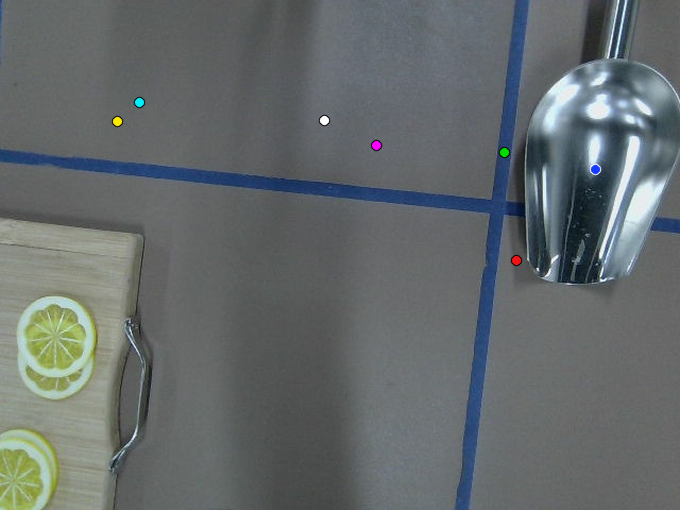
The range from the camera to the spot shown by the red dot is 35.6 cm.
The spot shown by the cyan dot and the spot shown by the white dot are 14.3 cm apart.
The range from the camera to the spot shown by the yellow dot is 37.7 cm.
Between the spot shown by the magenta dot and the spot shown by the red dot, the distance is 13.3 cm.
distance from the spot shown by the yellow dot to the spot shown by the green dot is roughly 29.2 cm
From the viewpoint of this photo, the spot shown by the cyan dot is 37.6 cm away.
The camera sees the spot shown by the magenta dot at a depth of 36.4 cm.
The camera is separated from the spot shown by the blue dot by 31.8 cm.
